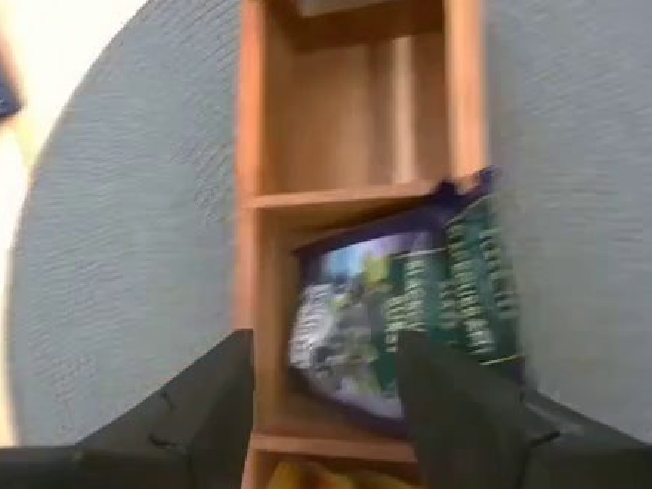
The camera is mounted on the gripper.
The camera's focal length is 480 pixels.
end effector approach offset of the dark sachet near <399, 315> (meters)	0.030
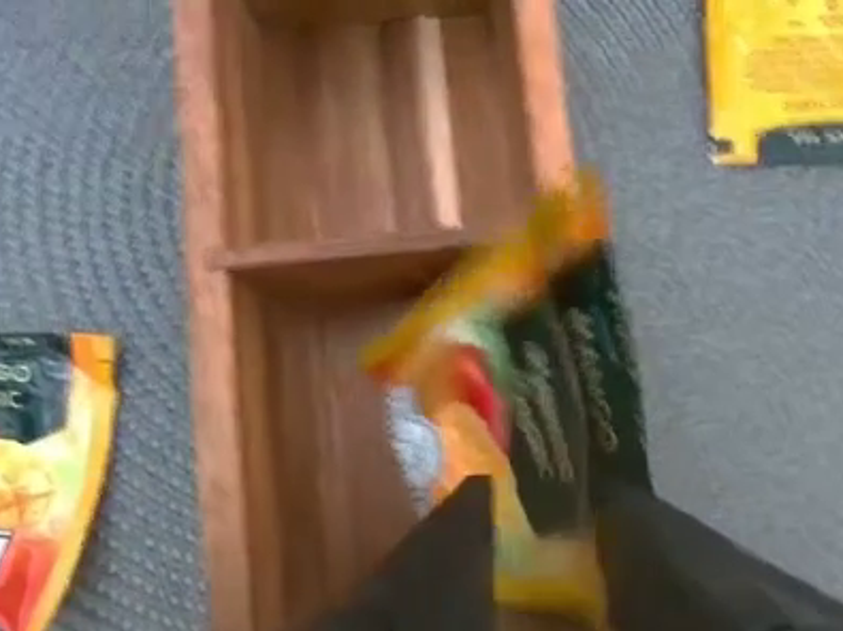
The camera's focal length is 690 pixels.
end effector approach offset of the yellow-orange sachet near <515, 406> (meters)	0.021
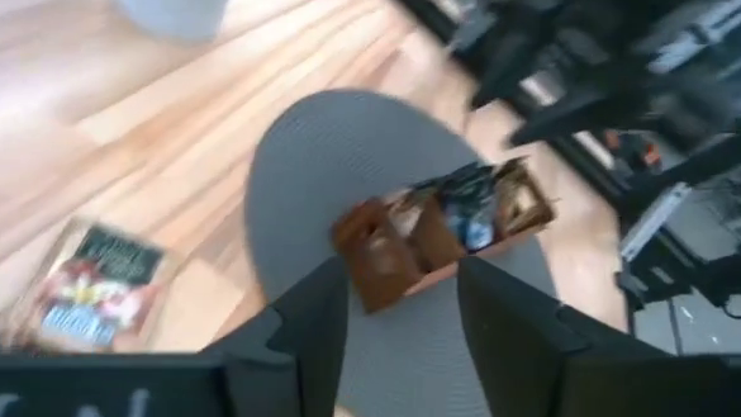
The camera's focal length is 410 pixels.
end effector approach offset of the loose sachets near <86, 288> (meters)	0.099
